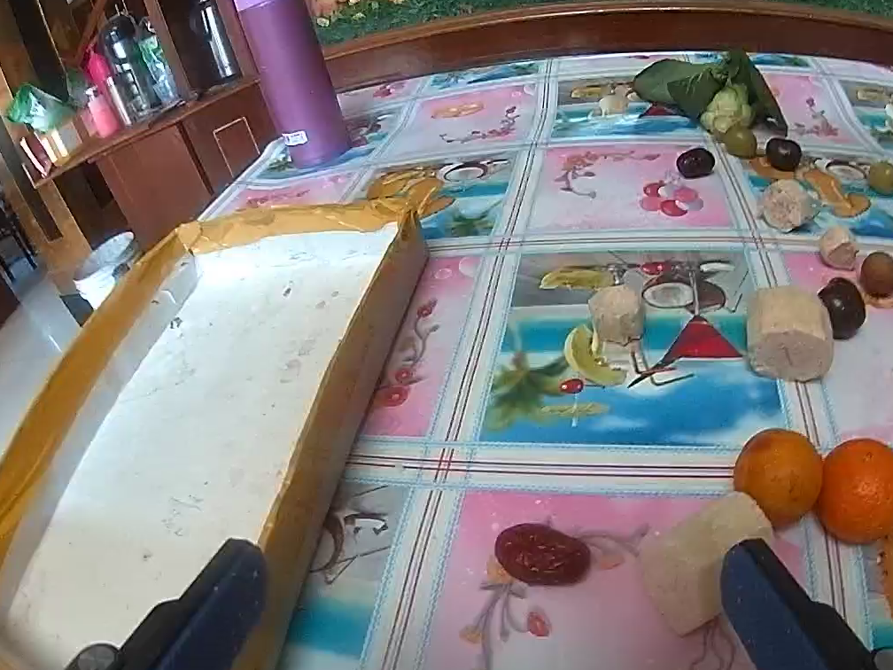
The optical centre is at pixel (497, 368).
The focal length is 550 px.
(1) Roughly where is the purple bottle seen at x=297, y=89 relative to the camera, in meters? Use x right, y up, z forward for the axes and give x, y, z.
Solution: (-0.180, 0.274, 0.426)
